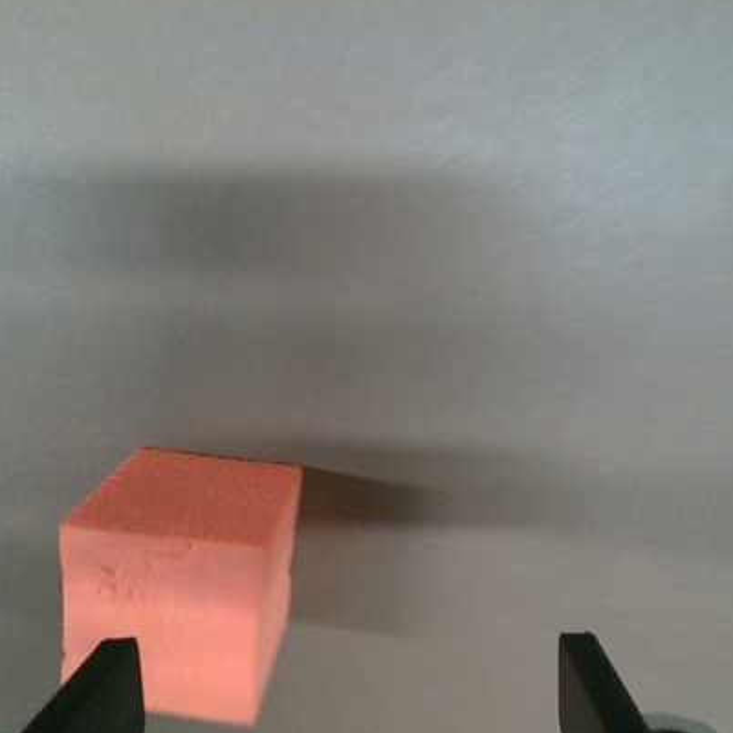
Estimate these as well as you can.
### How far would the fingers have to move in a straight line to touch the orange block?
I estimate 7cm.

